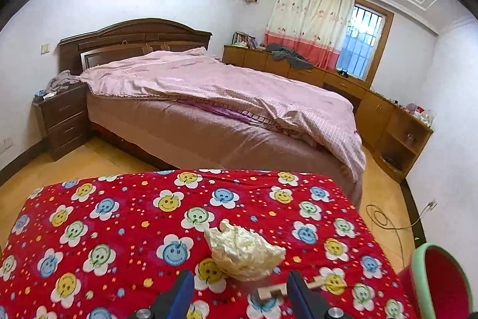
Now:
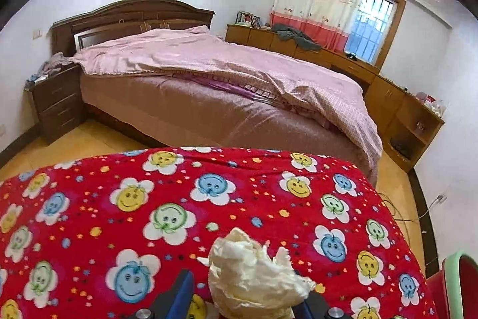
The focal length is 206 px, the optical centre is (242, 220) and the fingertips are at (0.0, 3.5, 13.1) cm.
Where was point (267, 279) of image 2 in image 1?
[261, 251]
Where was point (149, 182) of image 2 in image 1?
[179, 193]
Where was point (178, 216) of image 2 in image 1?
[203, 215]
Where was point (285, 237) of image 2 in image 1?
[273, 228]
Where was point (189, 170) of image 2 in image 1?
[207, 185]
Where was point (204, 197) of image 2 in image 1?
[219, 203]
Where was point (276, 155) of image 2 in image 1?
[267, 174]
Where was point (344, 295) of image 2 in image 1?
[314, 265]
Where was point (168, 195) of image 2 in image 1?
[195, 202]
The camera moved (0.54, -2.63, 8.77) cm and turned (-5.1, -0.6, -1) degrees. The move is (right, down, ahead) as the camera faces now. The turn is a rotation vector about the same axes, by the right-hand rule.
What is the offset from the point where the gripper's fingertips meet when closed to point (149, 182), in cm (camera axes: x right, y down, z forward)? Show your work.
In image 1: (179, 193)
Lens distortion: too large to triangulate
Depth by eye ~ 16.9 cm
Right of the camera ~ -8.4 cm
Down from the camera ~ -3.4 cm
From the fingertips = (right, down, depth) - fingertips = (-8.4, -3.4, 16.9) - (0.0, 3.5, 13.1) = (-8.4, -6.9, 3.8) cm
Between the fingers? no
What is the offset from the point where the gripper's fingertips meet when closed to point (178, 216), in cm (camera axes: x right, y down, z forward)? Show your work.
In image 1: (203, 215)
Lens distortion: small
Without the rotation = (203, 215) rotated by (5.1, 0.6, 1) degrees = (205, 196)
Disparity in x = 205 - 178 = 27 px
Pixels from centre = 205 - 242 = -37 px
Depth = (focal length * move right - pixels from centre * move ahead) / disparity = (206 * 0.54 - (-37) * 8.77) / 27 = (111.24 - (-324.49)) / 27 = 435.73 / 27 = 16.1 cm
Right of the camera ~ -5.2 cm
Down from the camera ~ -0.3 cm
From the fingertips = (right, down, depth) - fingertips = (-5.2, -0.3, 16.1) - (0.0, 3.5, 13.1) = (-5.2, -3.8, 3.0) cm
Between the fingers? no
